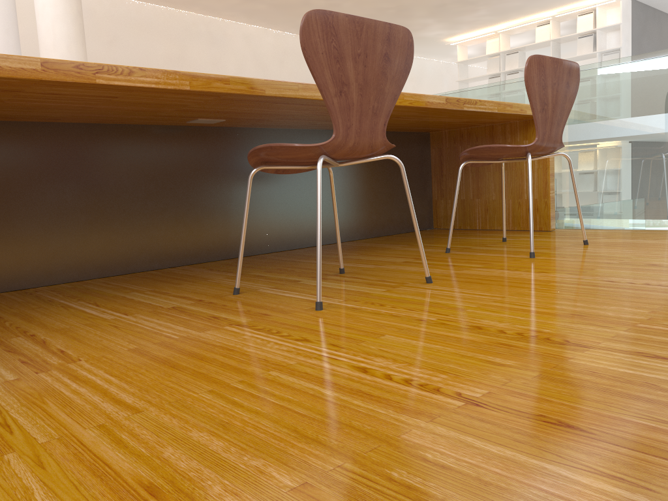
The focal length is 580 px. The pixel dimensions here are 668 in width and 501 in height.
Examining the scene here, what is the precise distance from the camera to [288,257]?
242 centimetres

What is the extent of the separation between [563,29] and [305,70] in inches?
179

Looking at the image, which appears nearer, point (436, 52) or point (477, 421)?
point (477, 421)

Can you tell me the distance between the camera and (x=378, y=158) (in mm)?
1562

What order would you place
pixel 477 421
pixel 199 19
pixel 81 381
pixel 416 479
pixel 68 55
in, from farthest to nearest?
pixel 199 19 → pixel 68 55 → pixel 81 381 → pixel 477 421 → pixel 416 479

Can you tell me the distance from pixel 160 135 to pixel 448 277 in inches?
49.7

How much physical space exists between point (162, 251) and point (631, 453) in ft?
6.41

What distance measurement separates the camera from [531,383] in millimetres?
800

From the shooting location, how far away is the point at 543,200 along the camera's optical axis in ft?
9.40

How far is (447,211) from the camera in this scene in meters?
3.31

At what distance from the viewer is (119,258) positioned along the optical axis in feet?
7.08

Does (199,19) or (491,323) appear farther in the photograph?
(199,19)

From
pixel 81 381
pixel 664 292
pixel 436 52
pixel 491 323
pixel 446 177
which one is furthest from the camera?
pixel 436 52

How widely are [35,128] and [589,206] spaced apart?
2.43 metres

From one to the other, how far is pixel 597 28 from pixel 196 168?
8110 millimetres

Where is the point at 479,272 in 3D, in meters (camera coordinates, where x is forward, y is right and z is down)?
(1.76, 0.44, 0.07)

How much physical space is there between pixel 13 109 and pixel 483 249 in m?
1.70

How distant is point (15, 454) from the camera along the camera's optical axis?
670 mm

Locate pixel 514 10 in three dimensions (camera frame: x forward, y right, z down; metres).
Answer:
(8.72, 2.72, -3.62)

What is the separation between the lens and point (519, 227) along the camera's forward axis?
2.98m

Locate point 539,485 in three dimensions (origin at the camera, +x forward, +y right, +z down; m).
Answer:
(0.54, 0.19, 0.22)

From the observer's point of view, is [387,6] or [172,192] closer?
[172,192]

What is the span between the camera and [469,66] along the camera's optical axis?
42.1 ft
